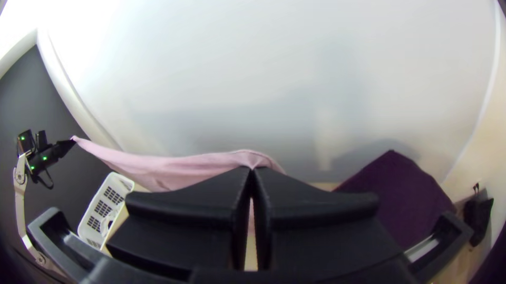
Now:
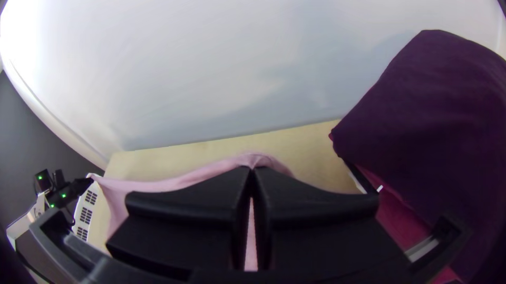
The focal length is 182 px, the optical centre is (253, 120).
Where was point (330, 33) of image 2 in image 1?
[341, 137]
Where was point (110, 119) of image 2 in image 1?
[162, 141]
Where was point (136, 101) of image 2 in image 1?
[198, 140]
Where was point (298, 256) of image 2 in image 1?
on the gripper
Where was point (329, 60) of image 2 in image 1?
[336, 149]
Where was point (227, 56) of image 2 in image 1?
[280, 137]
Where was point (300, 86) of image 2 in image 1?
[316, 159]
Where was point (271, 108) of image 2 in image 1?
[295, 167]
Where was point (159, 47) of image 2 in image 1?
[237, 119]
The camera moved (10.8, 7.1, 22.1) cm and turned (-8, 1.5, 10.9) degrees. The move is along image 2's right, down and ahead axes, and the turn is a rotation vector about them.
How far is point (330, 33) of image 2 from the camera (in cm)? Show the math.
Same point in image 1: (341, 137)
Lens distortion: too large to triangulate
Depth by eye ~ 23.6 cm
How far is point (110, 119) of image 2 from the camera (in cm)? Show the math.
Same point in image 1: (162, 141)
Lens distortion: too large to triangulate
Depth by eye ~ 49.8 cm
